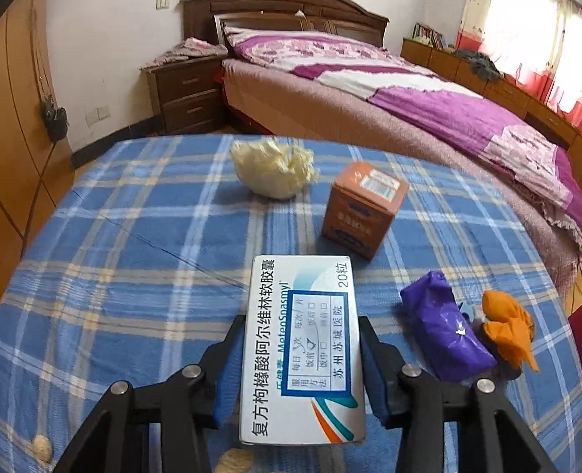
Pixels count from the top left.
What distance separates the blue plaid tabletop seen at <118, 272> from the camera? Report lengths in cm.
about 15.8 cm
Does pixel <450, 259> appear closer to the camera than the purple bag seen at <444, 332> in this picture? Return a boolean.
false
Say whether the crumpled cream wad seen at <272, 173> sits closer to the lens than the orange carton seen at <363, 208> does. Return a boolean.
false
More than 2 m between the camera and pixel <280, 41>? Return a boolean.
false
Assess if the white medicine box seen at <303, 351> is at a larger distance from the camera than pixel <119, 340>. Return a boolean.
false
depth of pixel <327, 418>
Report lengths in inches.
about 3.1 in
